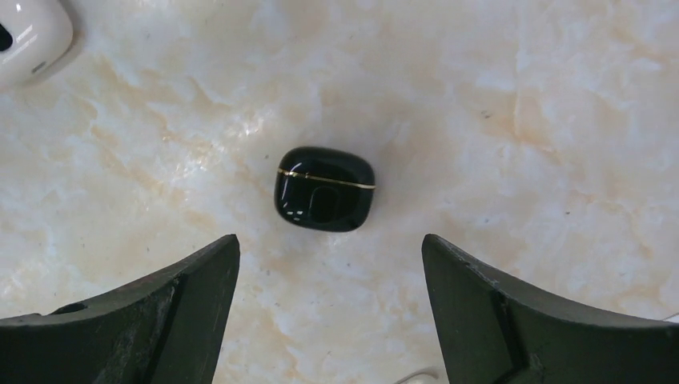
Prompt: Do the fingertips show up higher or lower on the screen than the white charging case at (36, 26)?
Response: Lower.

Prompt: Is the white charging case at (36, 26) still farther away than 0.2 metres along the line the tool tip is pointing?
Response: No.

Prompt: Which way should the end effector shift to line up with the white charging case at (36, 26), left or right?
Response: left

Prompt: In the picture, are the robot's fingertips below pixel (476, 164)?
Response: Yes.

